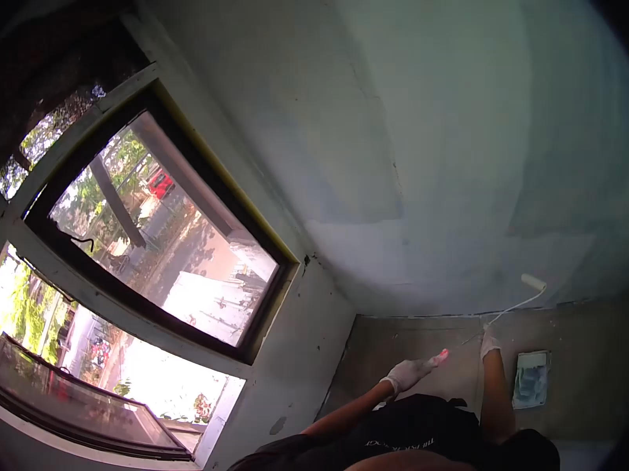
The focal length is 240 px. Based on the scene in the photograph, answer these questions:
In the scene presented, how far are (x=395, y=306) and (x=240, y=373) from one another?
1073 millimetres

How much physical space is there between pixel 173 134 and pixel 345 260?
893 mm

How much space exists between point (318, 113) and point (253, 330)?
82.9 centimetres

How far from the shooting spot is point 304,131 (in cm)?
63.7

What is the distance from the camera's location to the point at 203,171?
68.3cm

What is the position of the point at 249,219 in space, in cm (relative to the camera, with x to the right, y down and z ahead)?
(-23.2, -5.6, 84.1)

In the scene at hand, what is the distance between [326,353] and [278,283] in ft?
1.984

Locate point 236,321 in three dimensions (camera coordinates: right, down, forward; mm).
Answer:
(-890, 992, 2564)

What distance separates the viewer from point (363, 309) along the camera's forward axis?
5.026 ft

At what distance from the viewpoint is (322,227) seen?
0.985 metres

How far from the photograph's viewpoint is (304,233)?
3.417ft

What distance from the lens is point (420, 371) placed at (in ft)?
1.699

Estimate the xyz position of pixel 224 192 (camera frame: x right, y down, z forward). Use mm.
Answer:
(-298, -142, 753)

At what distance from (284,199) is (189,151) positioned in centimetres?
39.4

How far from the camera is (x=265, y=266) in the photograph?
1.453 meters

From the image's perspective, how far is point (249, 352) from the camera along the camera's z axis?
85.0 cm

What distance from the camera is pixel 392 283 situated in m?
1.320
